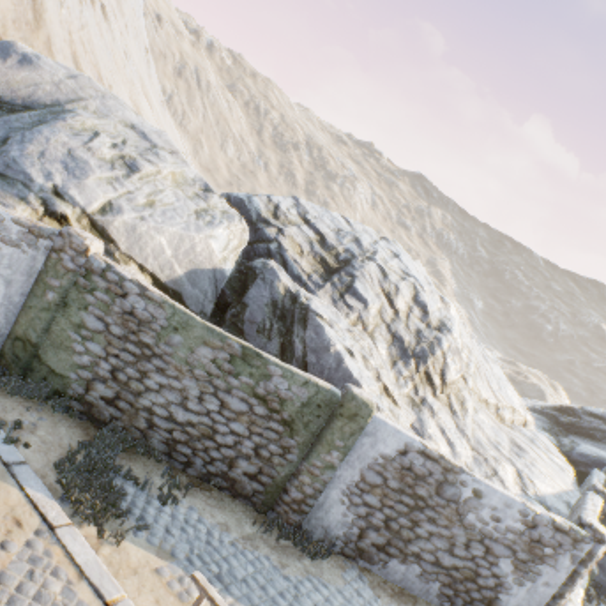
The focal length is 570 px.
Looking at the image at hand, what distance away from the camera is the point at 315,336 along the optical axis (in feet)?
45.4

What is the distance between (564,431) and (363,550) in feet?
71.7

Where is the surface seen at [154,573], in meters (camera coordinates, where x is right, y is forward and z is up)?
(-2.25, 8.28, -4.10)

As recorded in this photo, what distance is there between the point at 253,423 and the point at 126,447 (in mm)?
2579

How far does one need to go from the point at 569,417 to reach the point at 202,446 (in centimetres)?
2536

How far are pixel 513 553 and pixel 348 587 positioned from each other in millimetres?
3712

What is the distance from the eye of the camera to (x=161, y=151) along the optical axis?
1596 cm

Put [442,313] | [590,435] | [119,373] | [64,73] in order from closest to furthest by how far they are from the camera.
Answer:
1. [119,373]
2. [64,73]
3. [442,313]
4. [590,435]

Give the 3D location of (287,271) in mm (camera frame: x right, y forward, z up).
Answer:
(-545, 17876, 955)

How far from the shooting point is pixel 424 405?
694 inches

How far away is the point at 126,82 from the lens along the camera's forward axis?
47133mm

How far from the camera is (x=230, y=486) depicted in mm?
11516

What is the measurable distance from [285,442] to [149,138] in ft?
34.0

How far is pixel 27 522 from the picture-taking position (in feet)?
25.7

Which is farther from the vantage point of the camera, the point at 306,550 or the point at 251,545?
the point at 306,550

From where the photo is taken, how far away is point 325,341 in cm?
1382

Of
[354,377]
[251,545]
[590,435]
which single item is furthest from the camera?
[590,435]

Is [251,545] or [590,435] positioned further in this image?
[590,435]

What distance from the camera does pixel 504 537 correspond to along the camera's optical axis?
39.0ft

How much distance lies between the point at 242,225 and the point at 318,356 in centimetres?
471

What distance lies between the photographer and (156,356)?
10994 millimetres

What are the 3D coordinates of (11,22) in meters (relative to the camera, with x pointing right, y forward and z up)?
(-16.16, 31.21, 15.41)
